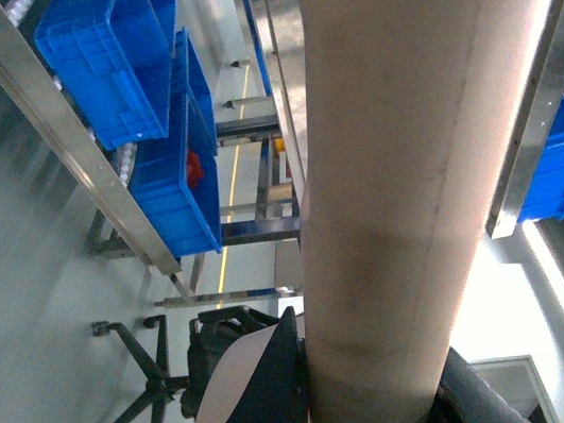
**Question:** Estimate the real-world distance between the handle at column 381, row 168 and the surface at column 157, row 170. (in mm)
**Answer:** ~1263 mm

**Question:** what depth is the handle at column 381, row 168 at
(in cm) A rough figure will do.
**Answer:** ~6 cm

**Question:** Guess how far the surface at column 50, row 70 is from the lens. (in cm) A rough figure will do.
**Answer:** ~105 cm

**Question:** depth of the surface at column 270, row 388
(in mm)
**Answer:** ~69 mm

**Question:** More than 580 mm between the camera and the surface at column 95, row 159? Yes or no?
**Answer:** Yes

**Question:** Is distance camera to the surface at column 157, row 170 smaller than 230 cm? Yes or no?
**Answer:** Yes

